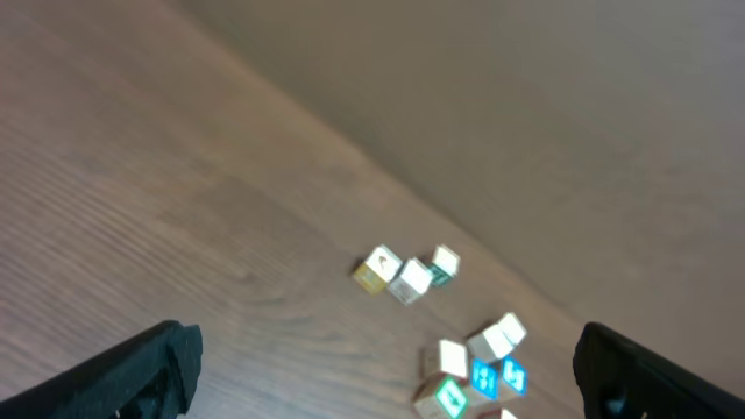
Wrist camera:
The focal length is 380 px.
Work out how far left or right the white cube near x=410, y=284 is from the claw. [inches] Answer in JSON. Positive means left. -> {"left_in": -1.5}
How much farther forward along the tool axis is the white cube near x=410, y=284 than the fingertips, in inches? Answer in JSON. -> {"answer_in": 9.7}
